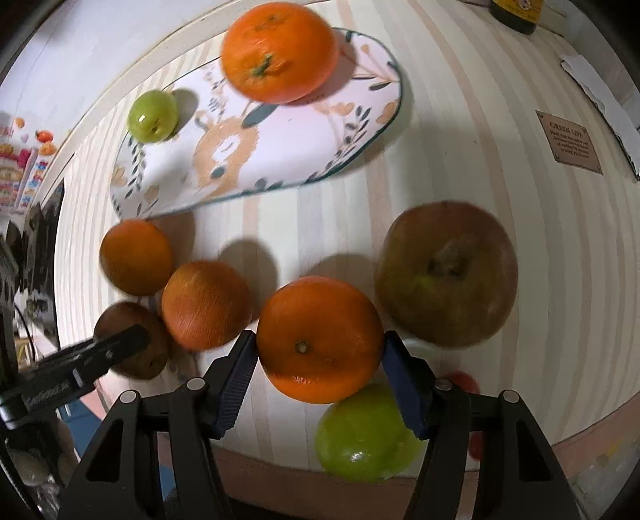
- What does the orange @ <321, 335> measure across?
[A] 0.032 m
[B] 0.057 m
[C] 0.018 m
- B
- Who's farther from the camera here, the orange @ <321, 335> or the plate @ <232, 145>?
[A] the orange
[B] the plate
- B
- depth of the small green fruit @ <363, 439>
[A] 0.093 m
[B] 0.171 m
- A
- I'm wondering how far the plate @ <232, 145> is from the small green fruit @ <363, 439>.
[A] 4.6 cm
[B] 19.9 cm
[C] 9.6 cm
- B
